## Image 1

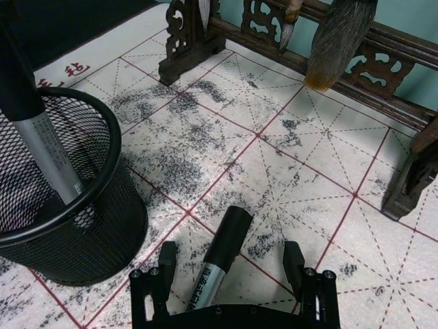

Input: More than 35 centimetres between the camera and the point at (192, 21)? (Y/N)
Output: N
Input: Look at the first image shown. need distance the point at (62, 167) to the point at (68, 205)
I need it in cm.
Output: 5.9 centimetres
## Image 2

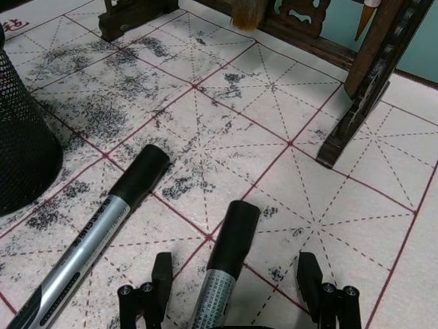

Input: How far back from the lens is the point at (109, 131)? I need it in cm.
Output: 24.7 centimetres
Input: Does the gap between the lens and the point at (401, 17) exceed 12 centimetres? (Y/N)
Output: Y
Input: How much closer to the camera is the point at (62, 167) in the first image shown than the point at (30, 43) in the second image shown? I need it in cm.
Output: 16.0 centimetres
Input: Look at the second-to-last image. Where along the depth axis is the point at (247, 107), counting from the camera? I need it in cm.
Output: 28.1 centimetres
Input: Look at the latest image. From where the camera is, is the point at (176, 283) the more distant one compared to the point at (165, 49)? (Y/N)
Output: N
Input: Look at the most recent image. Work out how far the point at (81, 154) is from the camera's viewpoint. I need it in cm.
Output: 23.3 centimetres
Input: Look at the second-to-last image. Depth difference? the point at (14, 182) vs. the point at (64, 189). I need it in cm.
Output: 3.8 centimetres
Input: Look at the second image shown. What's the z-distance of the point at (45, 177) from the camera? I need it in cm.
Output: 21.2 centimetres
